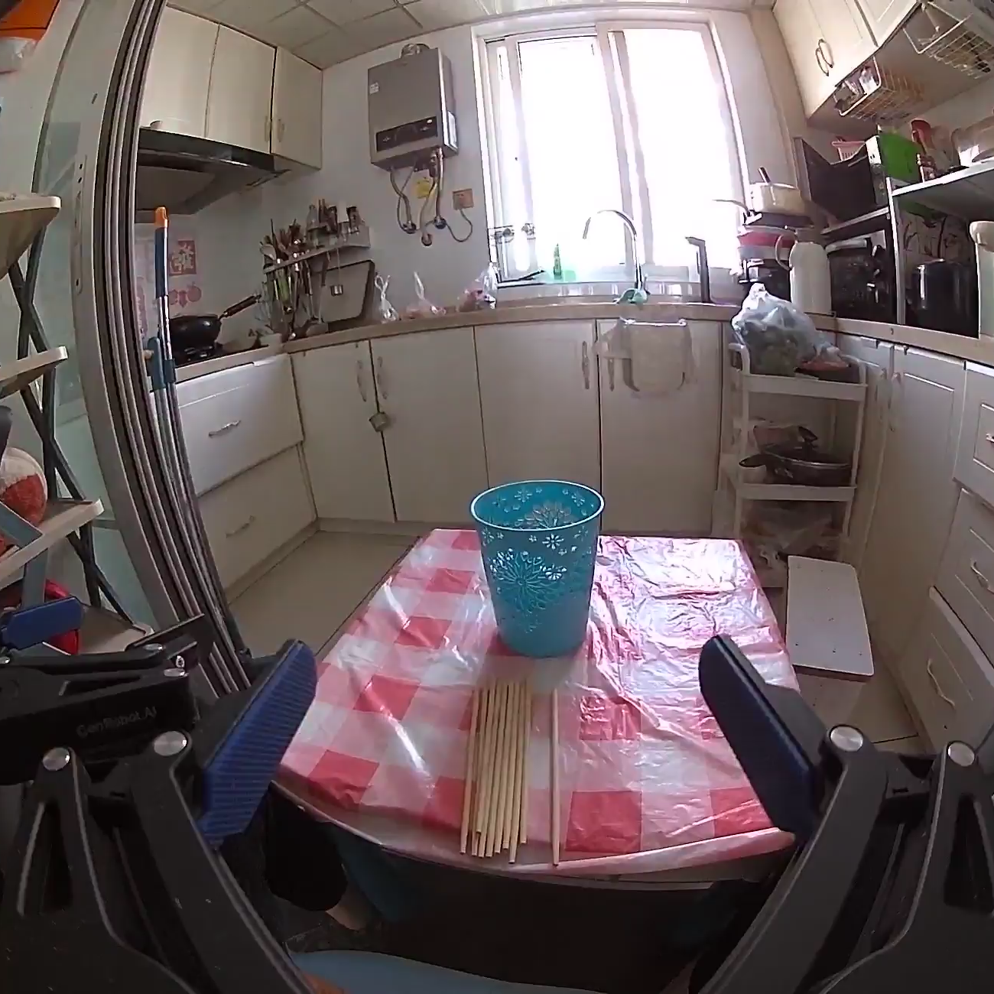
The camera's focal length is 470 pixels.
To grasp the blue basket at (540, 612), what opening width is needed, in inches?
About 4.2in, judging by the image.
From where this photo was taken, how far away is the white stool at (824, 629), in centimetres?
67.1cm from the camera.
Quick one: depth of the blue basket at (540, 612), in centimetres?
The depth is 45.8cm.
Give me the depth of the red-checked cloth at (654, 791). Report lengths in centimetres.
Looks like 30.8cm.
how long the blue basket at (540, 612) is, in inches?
Looks like 7.6in.
